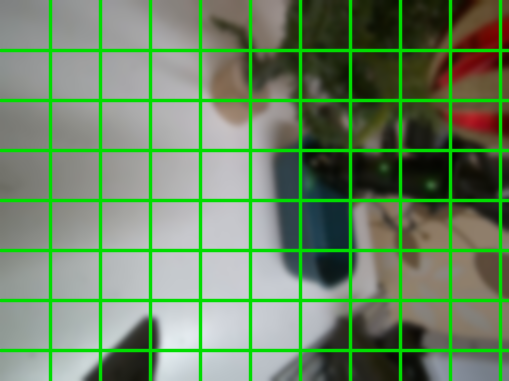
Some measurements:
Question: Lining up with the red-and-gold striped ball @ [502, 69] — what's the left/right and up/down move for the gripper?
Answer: 10.0 centimetres to the right; 9.2 centimetres up

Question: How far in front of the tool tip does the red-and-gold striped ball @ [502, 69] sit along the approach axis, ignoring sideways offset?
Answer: 3.8 centimetres

